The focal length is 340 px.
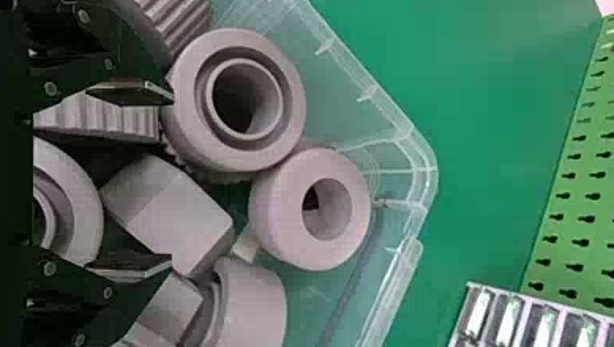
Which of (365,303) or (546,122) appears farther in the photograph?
(546,122)

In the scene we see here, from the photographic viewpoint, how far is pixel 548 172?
2.259ft

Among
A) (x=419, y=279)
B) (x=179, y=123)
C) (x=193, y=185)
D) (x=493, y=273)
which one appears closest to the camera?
(x=179, y=123)

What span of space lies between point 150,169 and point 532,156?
2.290 ft

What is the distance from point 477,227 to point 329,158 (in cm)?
40.1

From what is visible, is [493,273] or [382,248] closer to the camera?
[382,248]

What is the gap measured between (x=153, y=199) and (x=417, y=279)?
387 millimetres

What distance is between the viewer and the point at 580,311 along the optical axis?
0.402m

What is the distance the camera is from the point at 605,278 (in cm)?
52.7

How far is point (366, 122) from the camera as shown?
28.7cm

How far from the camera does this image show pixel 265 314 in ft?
0.796

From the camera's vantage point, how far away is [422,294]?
48.1 cm

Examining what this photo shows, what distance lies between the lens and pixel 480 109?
572 mm

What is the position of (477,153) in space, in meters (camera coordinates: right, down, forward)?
(0.287, -0.033, 0.563)

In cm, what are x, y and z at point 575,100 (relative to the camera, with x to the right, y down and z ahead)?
(62.6, -17.1, 76.8)

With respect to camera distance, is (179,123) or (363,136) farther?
(363,136)

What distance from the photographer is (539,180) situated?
0.667 m

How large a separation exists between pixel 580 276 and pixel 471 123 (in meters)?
0.322

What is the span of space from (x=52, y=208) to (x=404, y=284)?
0.242m

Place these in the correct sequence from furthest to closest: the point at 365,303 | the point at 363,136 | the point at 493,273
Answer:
the point at 493,273 → the point at 363,136 → the point at 365,303

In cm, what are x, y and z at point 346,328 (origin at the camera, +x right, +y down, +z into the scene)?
(3.0, 12.0, 25.8)

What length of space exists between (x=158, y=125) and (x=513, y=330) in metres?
0.495

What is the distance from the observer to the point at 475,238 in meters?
0.552
